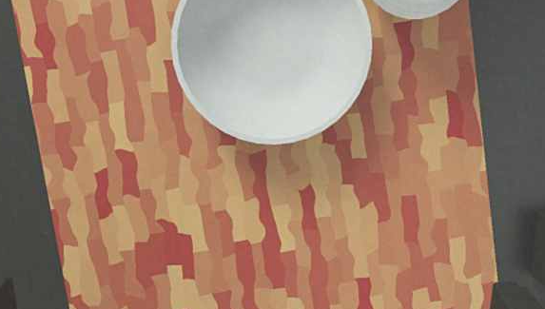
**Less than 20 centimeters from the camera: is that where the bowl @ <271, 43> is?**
No.

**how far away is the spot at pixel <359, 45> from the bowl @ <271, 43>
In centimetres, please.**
5.1

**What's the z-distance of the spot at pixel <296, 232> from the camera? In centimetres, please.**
33.8

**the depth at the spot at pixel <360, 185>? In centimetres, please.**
33.3

